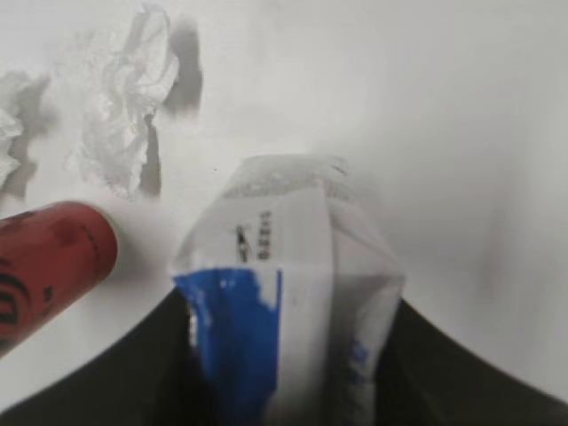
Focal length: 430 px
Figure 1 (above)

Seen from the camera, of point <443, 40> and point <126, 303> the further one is point <126, 303>.
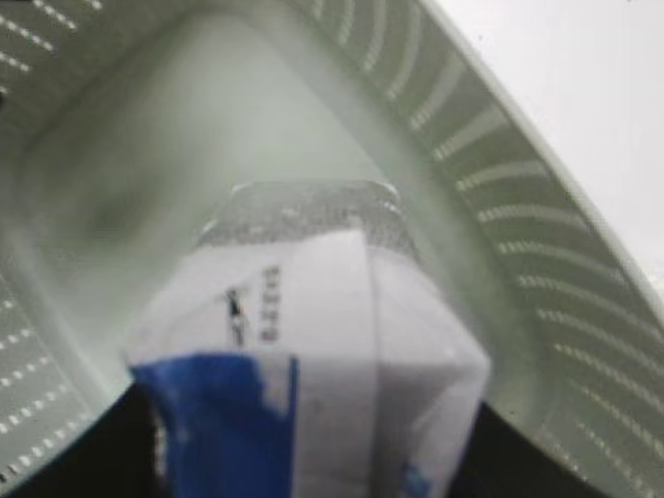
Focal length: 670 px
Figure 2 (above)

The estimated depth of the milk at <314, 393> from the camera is 7.7 centimeters.
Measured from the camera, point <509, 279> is 26.0 centimeters away.
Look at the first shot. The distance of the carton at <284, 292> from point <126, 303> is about 23.1 centimeters.
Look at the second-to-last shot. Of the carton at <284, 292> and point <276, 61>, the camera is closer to the carton at <284, 292>.
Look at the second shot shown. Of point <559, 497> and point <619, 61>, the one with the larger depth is point <619, 61>.
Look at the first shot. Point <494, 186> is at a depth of 24.5 centimeters.
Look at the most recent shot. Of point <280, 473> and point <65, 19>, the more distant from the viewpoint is point <65, 19>.
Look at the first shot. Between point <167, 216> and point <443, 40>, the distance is 18.3 centimeters.
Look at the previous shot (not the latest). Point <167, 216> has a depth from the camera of 26.1 centimeters.
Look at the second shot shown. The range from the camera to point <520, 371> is 26.1 centimeters.
